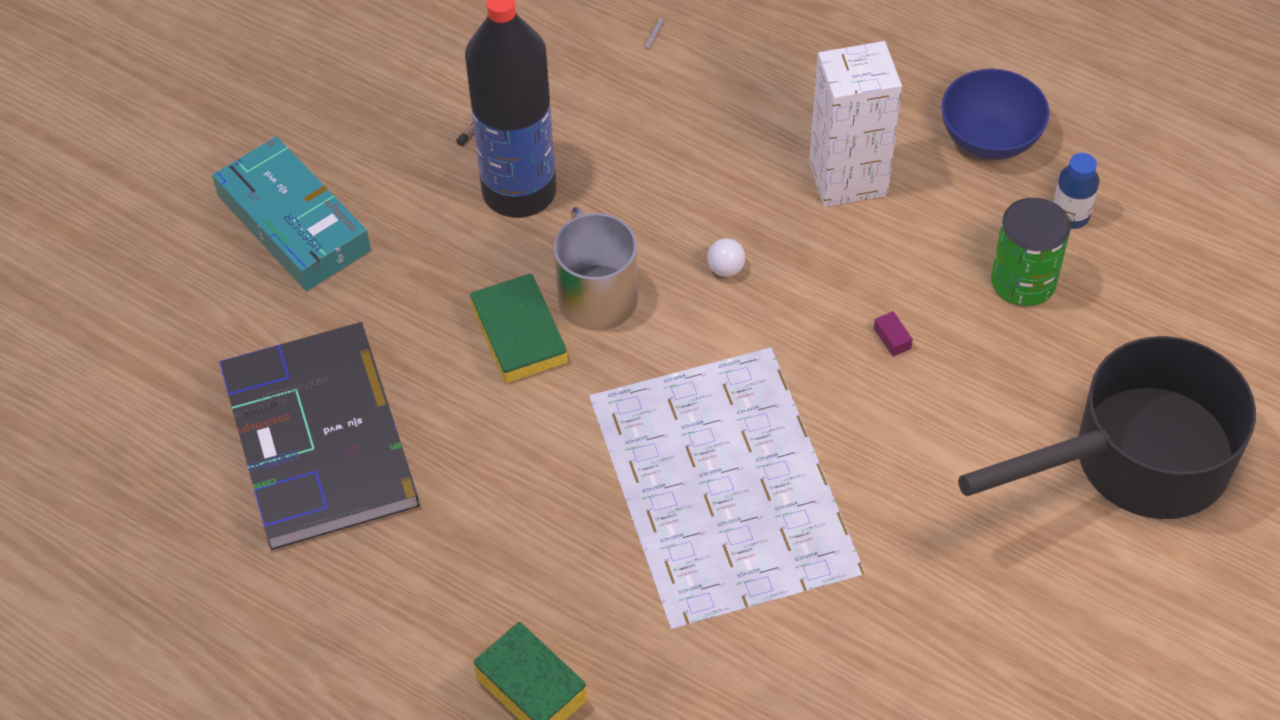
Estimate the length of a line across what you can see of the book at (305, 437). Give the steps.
Actual span ≈ 15.9 cm
Edges: (245, 455), (390, 413)
Span in pixels = √((390 − 245)² + (455 − 413)²) = 151 px
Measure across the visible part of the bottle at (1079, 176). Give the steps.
Actual span ≈ 8.0 cm
Edges: (1069, 218), (1085, 153)
Span in pixels = √((1085 − 1069)² + (218 − 153)²) = 67 px
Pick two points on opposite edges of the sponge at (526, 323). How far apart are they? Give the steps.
Actual span ≈ 7.7 cm
Edges: (487, 341), (550, 313)
Span in pixels = √((550 − 487)² + (341 − 313)²) = 69 px
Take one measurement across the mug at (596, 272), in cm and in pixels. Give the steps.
Actual span ≈ 12.9 cm
Edges: (596, 213), (596, 330)
Span in pixels = 330 − 213 = 117 px
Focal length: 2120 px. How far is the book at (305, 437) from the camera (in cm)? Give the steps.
Distance = focal length × actual span / span in pixels = 2120 × 15.9 / 151 = 223.2 cm
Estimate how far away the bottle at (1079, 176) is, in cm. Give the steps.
Distance = focal length × actual span / span in pixels = 2120 × 8.0 / 67 = 253.1 cm
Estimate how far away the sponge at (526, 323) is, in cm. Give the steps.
Distance = focal length × actual span / span in pixels = 2120 × 7.7 / 69 = 236.6 cm
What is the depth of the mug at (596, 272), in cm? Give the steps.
Distance = focal length × actual span / span in pixels = 2120 × 12.9 / 117 = 233.7 cm
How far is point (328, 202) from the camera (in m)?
2.42
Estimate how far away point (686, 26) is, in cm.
261.6
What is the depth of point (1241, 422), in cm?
221.7
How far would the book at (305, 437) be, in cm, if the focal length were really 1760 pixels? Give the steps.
Distance = focal length × actual span / span in pixels = 1760 × 15.9 / 151 = 185.3 cm
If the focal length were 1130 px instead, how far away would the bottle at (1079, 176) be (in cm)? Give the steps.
Distance = focal length × actual span / span in pixels = 1130 × 8.0 / 67 = 134.9 cm
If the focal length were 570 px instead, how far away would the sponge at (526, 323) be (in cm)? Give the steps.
Distance = focal length × actual span / span in pixels = 570 × 7.7 / 69 = 63.6 cm
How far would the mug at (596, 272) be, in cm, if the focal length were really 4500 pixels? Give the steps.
Distance = focal length × actual span / span in pixels = 4500 × 12.9 / 117 = 496.2 cm
